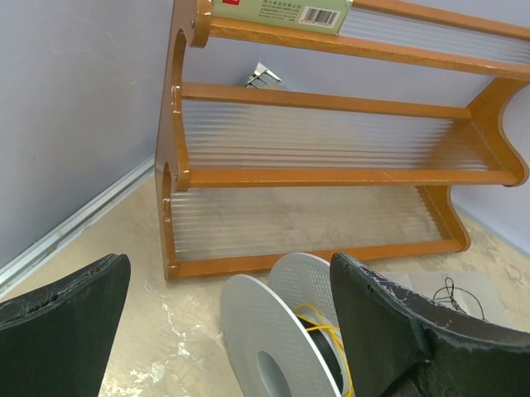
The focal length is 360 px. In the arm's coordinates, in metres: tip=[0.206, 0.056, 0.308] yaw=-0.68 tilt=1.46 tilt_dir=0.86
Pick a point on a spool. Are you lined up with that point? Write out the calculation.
Spool: pixel (280, 331)
Where the gripper would land, going straight down: (164, 381)
Error right in the image ≈ 0.073 m
Error up in the image ≈ 0.014 m
Image right, in the arm's axes = (cos(yaw), sin(yaw)) = (cos(-0.68), sin(-0.68)) = (0.778, -0.629)
Image up, in the arm's axes = (-sin(yaw), cos(yaw)) = (0.629, 0.778)
Move = error right * image right + error up * image up = 0.073 * (0.778, -0.629) + 0.014 * (0.629, 0.778) = (0.066, -0.035) m
Target = tip + move = (0.206, 0.056) + (0.066, -0.035) = (0.272, 0.021) m
Length of the move = sqrt(0.066^2 + (-0.035)^2) = 0.075 m
Lined up (within 0.02 m)? 0.075 >= 0.02, so no
